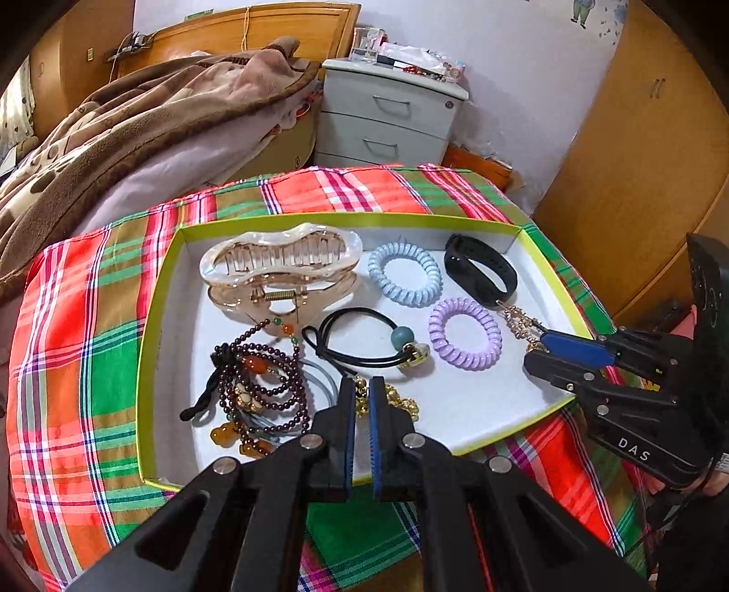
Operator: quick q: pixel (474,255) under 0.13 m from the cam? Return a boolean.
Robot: False
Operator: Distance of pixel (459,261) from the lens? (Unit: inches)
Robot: 7.6 in or so.
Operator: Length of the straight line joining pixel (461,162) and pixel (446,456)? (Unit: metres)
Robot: About 1.095 m apart.
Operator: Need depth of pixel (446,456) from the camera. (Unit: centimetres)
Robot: About 6.7 cm from the camera.
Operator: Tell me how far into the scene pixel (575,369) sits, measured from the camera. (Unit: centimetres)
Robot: Estimated at 12.8 cm.
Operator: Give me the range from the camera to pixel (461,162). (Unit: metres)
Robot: 0.902 m.
